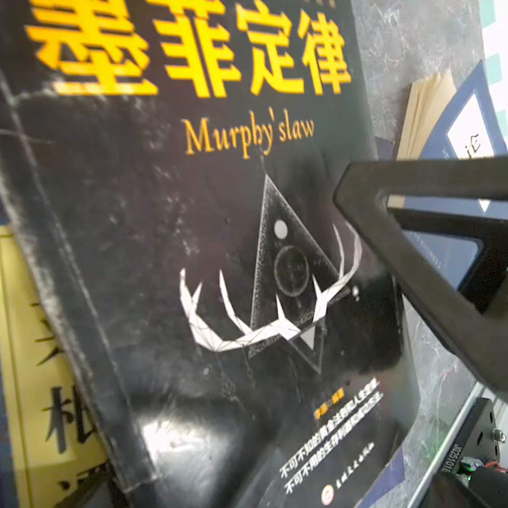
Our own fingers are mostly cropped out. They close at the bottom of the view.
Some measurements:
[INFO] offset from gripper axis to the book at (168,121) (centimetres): left by 3 and up by 9
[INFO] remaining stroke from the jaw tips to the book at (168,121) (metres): 0.04
